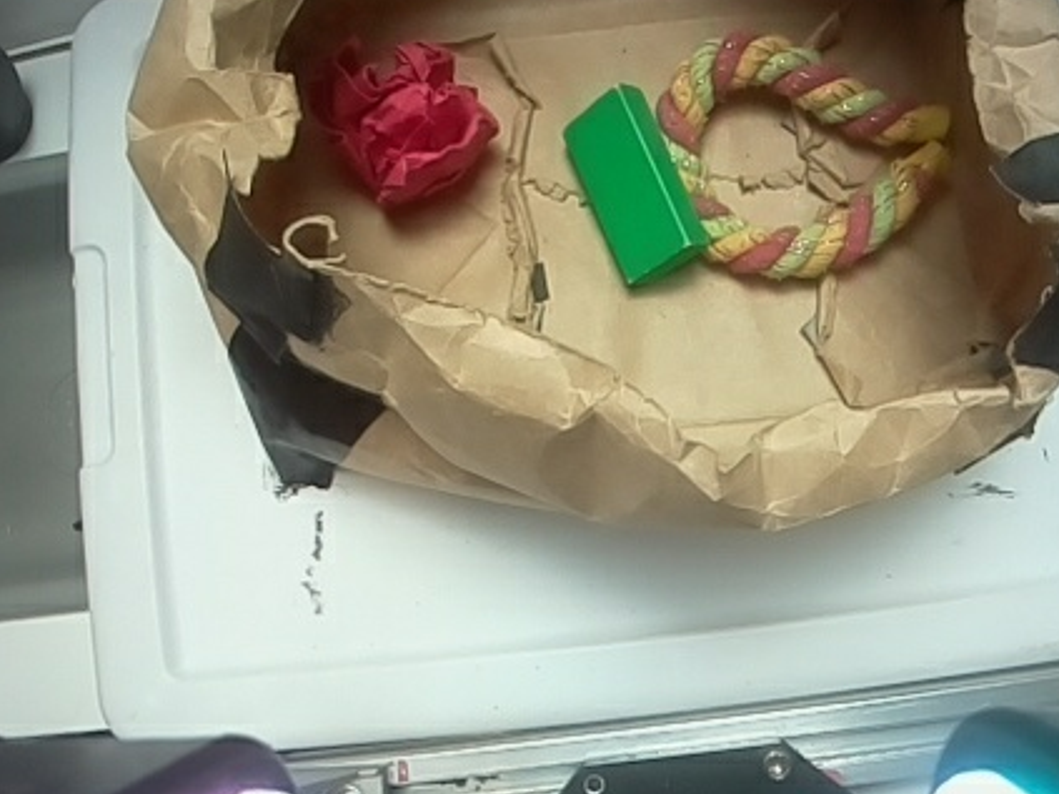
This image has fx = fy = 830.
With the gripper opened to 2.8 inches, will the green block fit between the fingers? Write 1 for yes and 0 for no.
1

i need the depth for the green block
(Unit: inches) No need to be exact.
roughly 11 inches

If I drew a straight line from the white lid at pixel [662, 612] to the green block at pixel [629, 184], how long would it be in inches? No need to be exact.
roughly 6 inches

